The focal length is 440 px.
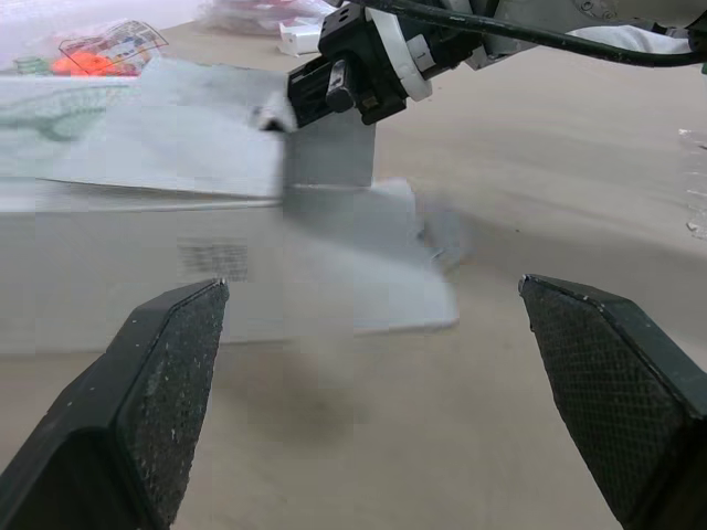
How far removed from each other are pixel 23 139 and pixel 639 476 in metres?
0.26

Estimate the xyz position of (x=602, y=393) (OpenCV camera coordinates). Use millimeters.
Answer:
(41, 22, 71)

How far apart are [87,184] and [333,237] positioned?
0.15 metres

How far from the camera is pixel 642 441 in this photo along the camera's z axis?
6.2 centimetres

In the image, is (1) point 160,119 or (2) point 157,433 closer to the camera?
(2) point 157,433

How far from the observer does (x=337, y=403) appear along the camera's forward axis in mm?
191

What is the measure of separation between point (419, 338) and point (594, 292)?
0.15 meters

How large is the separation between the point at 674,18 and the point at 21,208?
11.74 inches

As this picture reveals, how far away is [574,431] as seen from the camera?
3.10 inches

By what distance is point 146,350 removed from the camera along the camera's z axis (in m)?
0.06

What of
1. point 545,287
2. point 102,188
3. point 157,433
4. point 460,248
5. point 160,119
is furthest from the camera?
point 460,248

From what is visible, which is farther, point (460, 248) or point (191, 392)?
point (460, 248)

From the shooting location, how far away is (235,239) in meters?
0.17

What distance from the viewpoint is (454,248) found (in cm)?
27.8

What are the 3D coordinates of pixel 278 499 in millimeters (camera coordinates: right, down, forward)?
(-28, 86, 156)

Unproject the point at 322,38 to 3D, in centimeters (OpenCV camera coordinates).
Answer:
(-1.8, -12.0, 23.0)

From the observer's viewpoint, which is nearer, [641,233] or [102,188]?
[102,188]

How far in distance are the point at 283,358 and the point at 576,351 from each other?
15.1cm

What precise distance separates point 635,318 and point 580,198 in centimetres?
29.5

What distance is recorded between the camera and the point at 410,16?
0.637 ft

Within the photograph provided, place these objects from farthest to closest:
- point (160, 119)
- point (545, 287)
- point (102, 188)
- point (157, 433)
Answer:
point (160, 119) > point (102, 188) > point (545, 287) > point (157, 433)

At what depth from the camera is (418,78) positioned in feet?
0.77

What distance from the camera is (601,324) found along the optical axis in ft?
0.23
